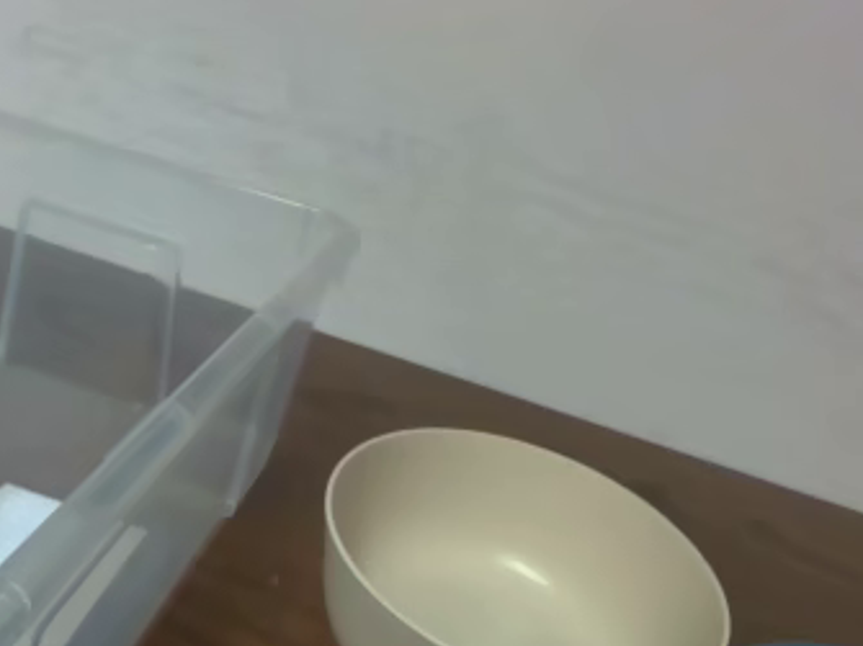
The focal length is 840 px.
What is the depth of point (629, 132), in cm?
52.1
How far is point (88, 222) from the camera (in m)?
0.44
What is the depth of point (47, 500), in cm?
37.5
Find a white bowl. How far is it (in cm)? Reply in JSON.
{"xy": [511, 572], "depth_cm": 41.5}
